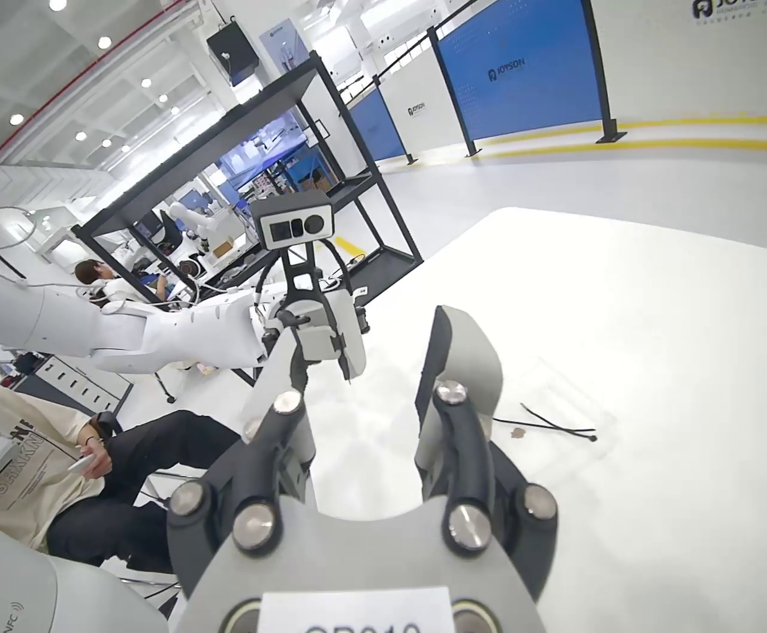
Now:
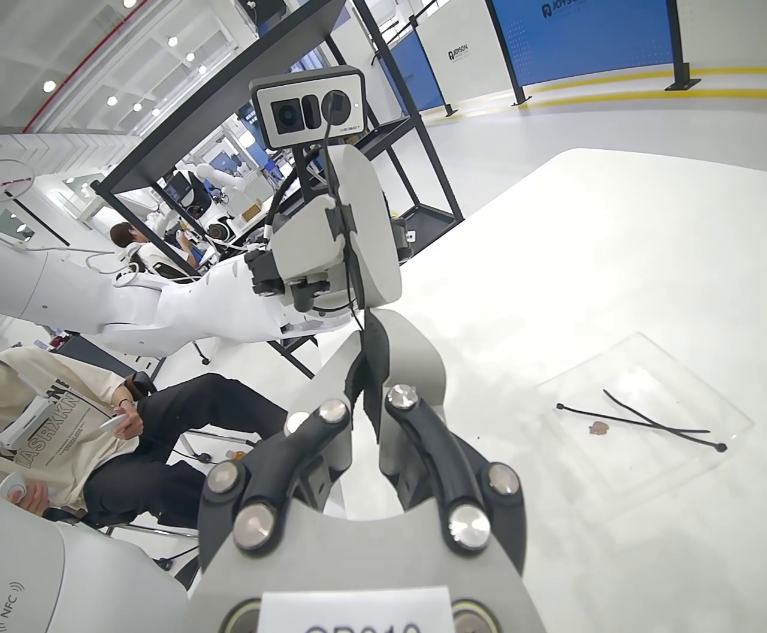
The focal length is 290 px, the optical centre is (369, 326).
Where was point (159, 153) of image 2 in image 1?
[140, 201]
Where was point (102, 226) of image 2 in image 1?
[62, 260]
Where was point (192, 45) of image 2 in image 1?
[165, 87]
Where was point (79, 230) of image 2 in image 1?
[37, 263]
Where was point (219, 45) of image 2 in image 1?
[192, 89]
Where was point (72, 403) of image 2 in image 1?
[35, 445]
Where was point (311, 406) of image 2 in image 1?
moved
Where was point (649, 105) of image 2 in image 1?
[582, 157]
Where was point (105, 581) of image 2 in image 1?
[96, 606]
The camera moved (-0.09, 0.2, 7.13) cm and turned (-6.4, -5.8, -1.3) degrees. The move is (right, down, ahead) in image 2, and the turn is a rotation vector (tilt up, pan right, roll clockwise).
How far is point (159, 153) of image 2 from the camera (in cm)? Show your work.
In image 1: (140, 201)
Lens distortion: too large to triangulate
Depth ~ 68.1 cm
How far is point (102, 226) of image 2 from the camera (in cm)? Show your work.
In image 1: (62, 260)
Lens distortion: too large to triangulate
Depth ~ 375.2 cm
